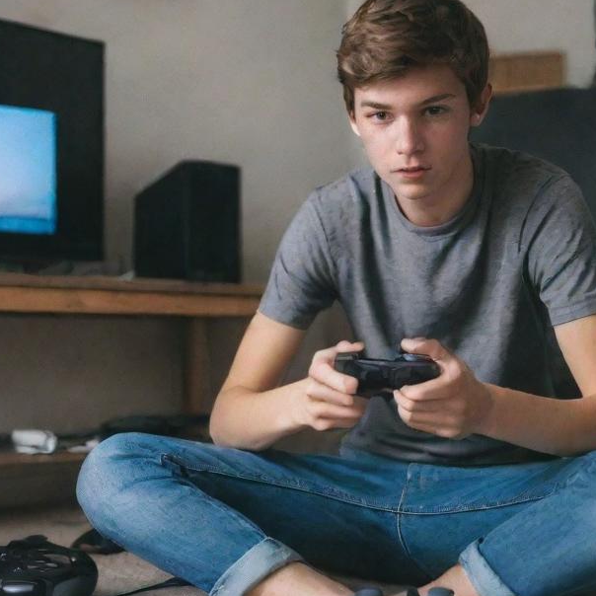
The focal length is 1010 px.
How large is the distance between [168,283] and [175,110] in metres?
0.79

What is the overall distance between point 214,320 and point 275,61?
834 millimetres

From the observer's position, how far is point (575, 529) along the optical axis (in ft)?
3.67

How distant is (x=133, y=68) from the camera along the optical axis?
8.92 ft

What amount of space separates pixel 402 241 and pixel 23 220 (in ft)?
3.93

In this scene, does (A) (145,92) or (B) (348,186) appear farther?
(A) (145,92)

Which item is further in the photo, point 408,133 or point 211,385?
point 211,385

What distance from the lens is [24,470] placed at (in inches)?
96.6

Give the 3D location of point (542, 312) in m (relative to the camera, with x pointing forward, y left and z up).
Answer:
(1.38, -0.33, -0.02)

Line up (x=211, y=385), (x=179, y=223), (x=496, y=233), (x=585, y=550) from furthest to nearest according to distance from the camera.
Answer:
(x=211, y=385), (x=179, y=223), (x=496, y=233), (x=585, y=550)

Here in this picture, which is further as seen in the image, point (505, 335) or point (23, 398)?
point (23, 398)

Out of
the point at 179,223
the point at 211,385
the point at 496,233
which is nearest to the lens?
the point at 496,233

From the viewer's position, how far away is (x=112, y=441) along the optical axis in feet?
4.25

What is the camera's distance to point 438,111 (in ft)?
4.03

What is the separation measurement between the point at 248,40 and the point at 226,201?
0.82m

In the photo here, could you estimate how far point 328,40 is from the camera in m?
3.28

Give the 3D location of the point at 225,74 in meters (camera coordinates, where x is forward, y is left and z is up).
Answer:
(2.97, 0.21, 0.66)

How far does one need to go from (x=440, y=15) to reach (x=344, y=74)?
0.14 m

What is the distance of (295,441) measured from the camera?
304cm

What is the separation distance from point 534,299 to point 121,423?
43.9 inches

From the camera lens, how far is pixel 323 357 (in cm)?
109

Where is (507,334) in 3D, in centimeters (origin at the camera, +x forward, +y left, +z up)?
(131, -27, -5)

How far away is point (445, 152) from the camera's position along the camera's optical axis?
4.03 ft
